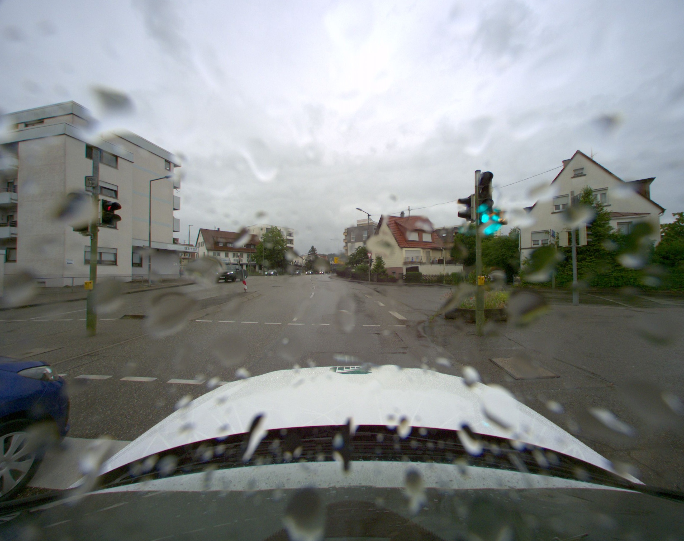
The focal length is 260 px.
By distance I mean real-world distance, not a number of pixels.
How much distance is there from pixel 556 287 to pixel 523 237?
592 cm

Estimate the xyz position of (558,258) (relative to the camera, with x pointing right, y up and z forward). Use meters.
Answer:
(15.91, 0.80, 19.25)

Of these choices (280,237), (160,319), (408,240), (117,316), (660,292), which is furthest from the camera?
(280,237)

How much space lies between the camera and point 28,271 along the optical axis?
2067 cm

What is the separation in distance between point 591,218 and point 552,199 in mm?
4227

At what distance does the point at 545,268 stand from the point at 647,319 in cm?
1606

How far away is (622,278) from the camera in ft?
56.2

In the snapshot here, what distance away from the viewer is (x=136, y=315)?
7.67m

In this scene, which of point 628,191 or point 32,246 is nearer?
point 628,191

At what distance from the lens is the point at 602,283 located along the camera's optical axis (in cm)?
1782

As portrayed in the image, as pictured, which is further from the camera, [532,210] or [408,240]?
[408,240]

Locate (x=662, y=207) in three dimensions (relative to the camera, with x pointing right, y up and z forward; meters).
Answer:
(22.13, 4.23, 17.94)

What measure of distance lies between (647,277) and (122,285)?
3897 cm

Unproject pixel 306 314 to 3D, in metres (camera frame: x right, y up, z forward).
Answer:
(-1.39, -1.53, 8.74)

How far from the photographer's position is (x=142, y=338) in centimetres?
563

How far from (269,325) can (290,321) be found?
2.26 feet

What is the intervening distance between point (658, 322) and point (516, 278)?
1690 centimetres

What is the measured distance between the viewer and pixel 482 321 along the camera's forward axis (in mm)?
6542

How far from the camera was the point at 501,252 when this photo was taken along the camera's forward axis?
28.0m

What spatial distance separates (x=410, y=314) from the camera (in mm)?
8659

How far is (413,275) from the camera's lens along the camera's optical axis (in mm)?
28289

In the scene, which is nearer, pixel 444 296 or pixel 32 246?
pixel 444 296

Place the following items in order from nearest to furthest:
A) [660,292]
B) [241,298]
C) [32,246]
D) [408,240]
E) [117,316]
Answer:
[117,316] → [241,298] → [660,292] → [32,246] → [408,240]
